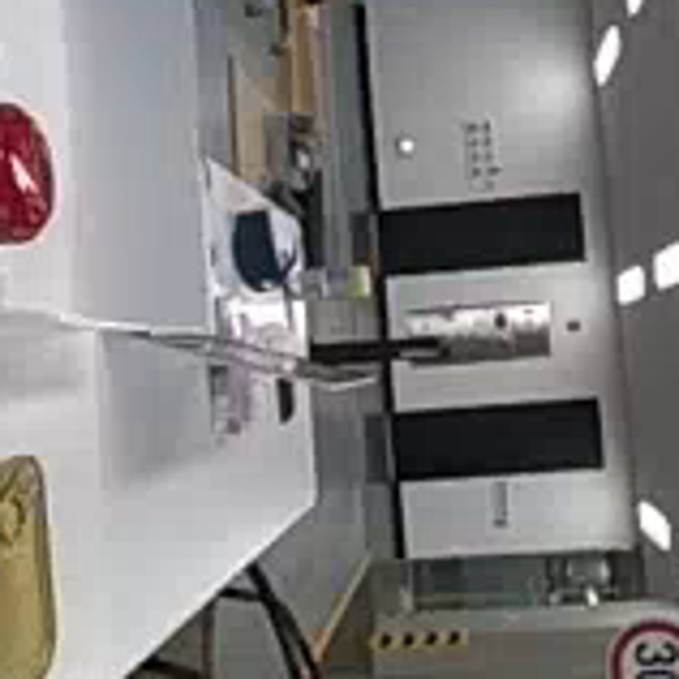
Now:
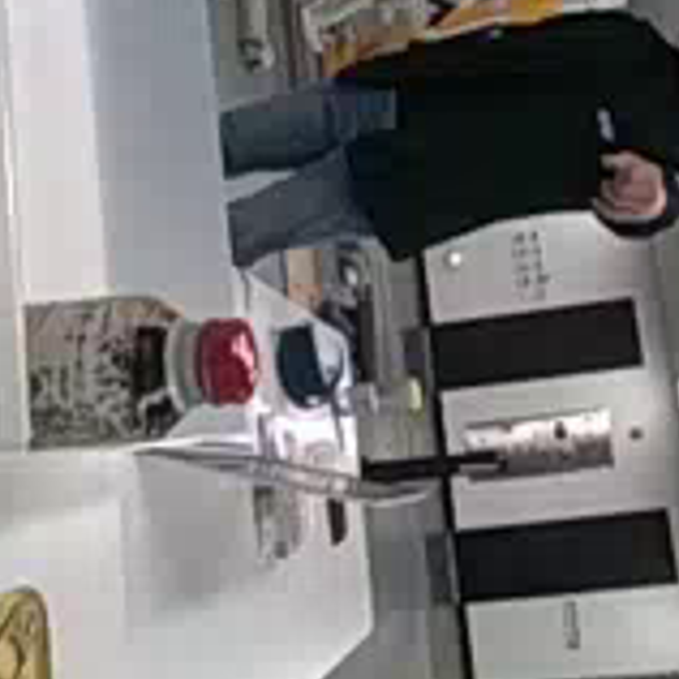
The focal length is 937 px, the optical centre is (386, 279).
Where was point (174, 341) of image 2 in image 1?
moved
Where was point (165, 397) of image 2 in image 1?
moved
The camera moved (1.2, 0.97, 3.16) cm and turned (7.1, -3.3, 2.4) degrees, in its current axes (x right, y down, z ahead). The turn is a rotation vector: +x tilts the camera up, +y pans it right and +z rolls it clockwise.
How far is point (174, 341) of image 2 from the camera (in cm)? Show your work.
In image 1: it moved, so can't triangulate
Estimated depth ≈ 39.7 cm
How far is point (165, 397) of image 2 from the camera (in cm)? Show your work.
In image 1: it moved, so can't triangulate
Estimated depth ≈ 39.3 cm
